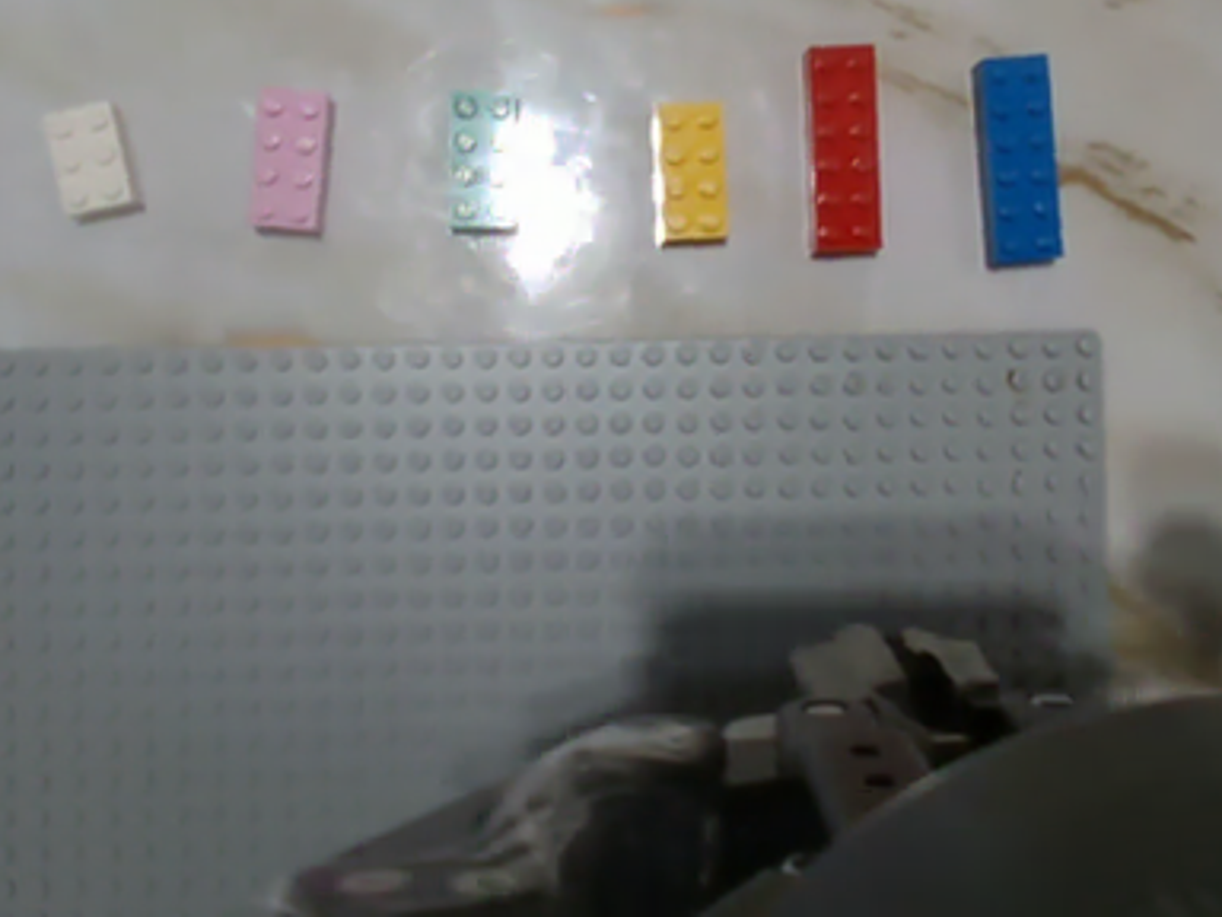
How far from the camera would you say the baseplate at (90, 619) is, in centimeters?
33.4 centimeters.

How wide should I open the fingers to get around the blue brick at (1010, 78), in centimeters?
Somewhere near 1.8 centimeters.

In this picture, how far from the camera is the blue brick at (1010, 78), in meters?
Its depth is about 0.339 meters.

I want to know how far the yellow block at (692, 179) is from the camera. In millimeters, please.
That's 338 millimeters.

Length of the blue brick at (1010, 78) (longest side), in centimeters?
4.8 centimeters or so.

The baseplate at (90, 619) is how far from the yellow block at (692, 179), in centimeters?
Around 17.3 centimeters, point to point.

